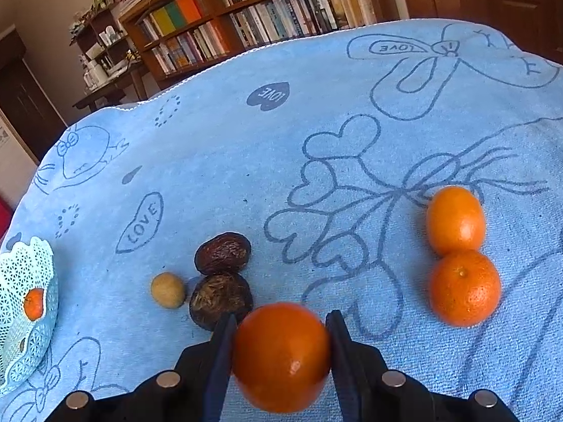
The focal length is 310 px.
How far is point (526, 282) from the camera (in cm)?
13.7
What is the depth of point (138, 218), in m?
0.31
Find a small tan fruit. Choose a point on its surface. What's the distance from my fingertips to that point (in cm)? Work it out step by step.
Where the fingertips would meet: pixel (283, 326), depth ≈ 12.9 cm
Small tan fruit: pixel (168, 290), depth ≈ 21.1 cm
Ahead = object depth - fingertip depth = 21.1 - 12.9 = 8.2 cm
Right of the fingertips ≈ -8.1 cm
Down from the fingertips ≈ -0.1 cm
Distance = sqrt(ahead^2 + right^2 + down^2) = sqrt(8.2^2 + (-8.1)^2 + (-0.1)^2) = 11.5 cm
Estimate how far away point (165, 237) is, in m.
0.28
